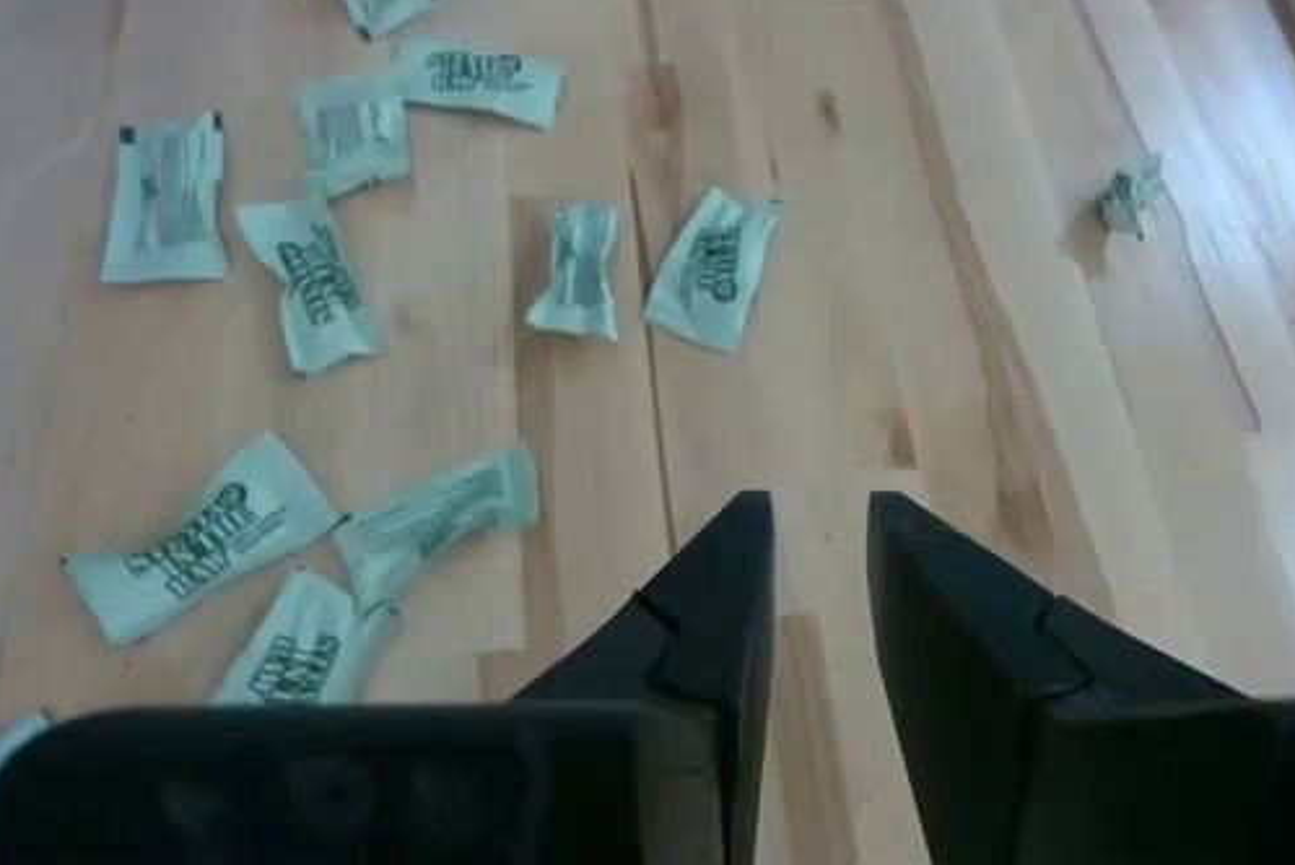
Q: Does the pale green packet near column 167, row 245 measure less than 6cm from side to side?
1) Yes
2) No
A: 1) Yes
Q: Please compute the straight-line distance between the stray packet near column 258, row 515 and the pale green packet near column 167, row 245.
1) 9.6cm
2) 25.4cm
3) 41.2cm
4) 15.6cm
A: 1) 9.6cm
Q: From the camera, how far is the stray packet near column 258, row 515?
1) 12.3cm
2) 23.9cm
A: 2) 23.9cm
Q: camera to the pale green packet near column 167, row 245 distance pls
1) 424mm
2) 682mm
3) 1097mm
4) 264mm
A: 4) 264mm
